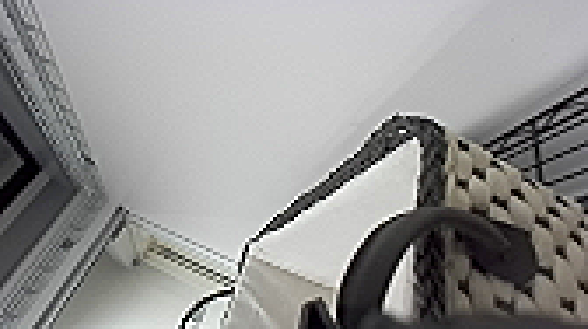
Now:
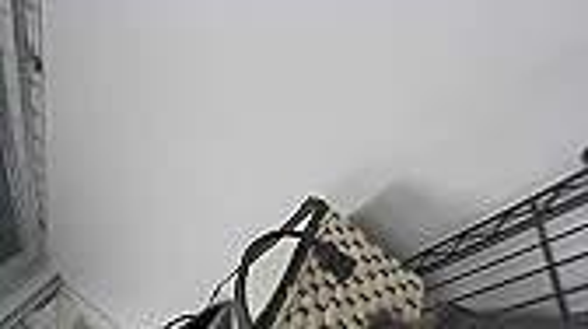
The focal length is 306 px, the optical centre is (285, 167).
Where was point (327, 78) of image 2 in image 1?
out of view
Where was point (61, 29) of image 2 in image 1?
out of view
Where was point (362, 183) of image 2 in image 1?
[484, 1]
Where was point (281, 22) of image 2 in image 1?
out of view
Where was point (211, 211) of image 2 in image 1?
[256, 112]
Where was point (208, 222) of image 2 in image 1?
[254, 127]
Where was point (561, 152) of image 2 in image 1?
out of view
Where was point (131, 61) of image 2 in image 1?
out of view
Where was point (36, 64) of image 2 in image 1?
out of view
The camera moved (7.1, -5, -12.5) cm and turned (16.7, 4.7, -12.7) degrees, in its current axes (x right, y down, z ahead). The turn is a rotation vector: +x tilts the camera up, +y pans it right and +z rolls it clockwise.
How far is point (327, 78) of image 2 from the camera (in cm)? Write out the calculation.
Same point in image 1: out of view, so can't triangulate
Depth ≈ 39.5 cm
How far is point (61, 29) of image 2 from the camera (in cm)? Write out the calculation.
Same point in image 1: out of view, so can't triangulate
Depth ≈ 60.8 cm
